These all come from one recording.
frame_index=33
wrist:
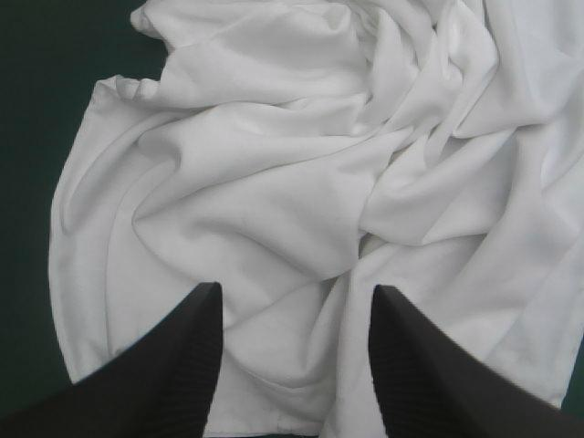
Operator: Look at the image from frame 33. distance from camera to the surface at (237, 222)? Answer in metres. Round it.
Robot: 0.24 m.
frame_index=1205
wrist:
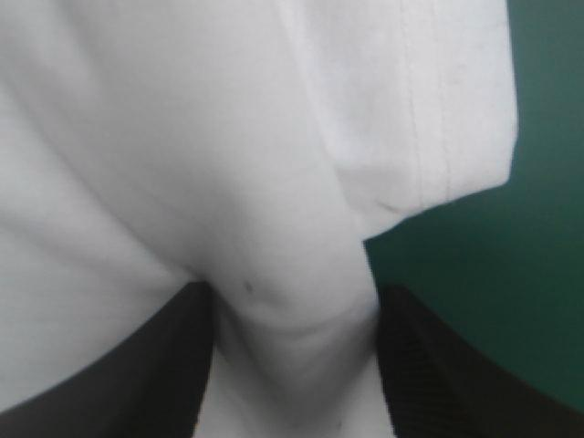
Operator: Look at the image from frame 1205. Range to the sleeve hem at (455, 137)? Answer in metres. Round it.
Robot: 0.10 m.
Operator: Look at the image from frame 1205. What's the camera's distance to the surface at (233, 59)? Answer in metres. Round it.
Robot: 0.09 m.
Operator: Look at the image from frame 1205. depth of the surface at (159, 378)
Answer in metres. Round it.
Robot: 0.08 m.
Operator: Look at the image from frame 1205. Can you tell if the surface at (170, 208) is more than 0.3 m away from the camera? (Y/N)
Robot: N.
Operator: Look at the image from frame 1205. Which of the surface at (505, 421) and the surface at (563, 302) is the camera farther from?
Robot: The surface at (563, 302).
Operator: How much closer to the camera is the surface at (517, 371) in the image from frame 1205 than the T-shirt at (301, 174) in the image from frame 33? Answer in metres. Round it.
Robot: 0.10 m.
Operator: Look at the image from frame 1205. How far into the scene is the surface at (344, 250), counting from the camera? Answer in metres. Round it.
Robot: 0.10 m.
